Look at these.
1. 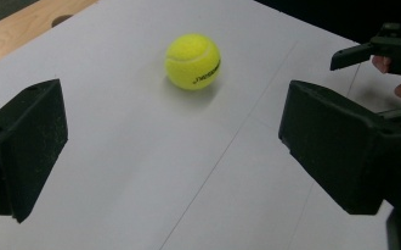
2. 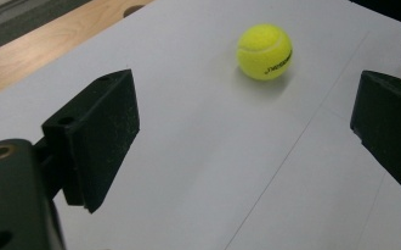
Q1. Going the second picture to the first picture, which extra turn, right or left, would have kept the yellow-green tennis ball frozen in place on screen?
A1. left

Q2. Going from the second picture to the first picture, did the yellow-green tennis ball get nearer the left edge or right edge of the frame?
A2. left edge

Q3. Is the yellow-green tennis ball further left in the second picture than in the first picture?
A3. no

